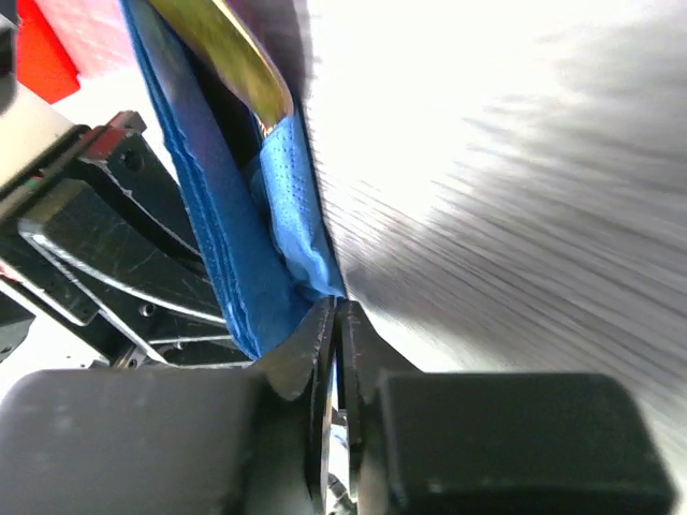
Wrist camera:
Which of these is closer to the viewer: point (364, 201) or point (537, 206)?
point (537, 206)

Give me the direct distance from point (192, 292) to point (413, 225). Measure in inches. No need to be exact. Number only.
4

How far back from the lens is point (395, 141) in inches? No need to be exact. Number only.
3

